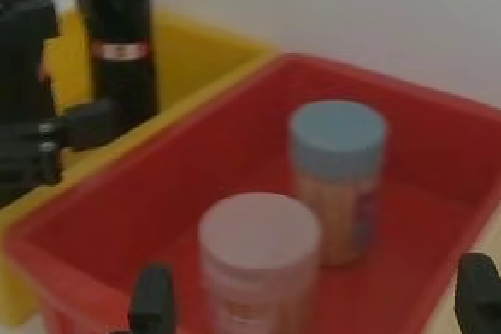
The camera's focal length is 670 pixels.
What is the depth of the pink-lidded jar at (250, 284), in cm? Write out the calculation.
Physical size ≈ 4.5 cm
Opposite edges: (201, 279), (312, 292)
Apparent size = sqrt((312 - 201)^2 + (292 - 279)^2) = 112 px
Depth = focal length * physical size / apparent size = 670 * 4.5 / 112 = 26.9 cm
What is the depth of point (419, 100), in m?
0.398
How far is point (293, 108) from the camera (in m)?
0.445
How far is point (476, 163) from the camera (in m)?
0.393
